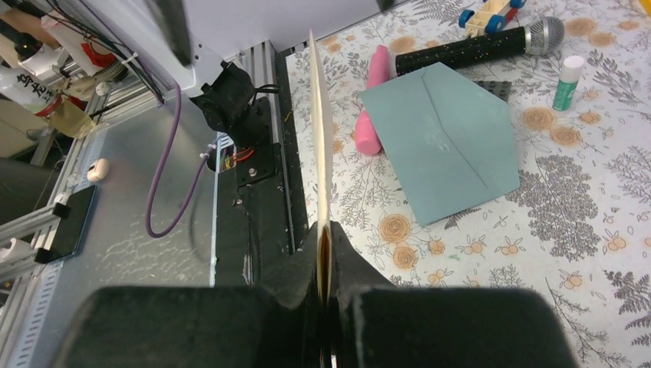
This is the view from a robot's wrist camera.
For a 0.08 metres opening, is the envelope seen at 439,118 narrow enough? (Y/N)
N
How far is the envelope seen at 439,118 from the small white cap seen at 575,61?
roughly 0.157 metres
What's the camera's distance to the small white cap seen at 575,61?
roughly 0.361 metres
